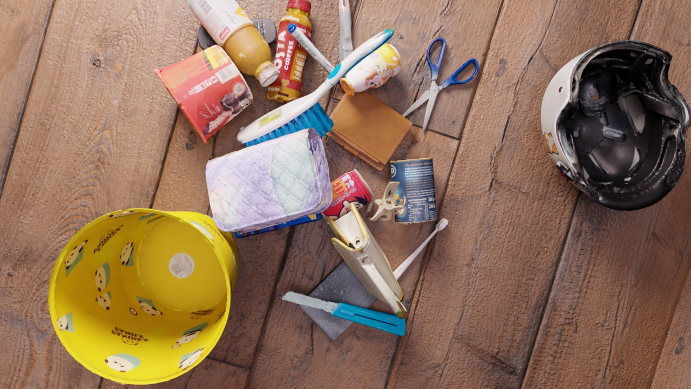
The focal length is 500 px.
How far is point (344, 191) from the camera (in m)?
0.834
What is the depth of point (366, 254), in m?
0.773
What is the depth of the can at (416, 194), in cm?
87.1
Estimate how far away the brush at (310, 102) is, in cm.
81.5
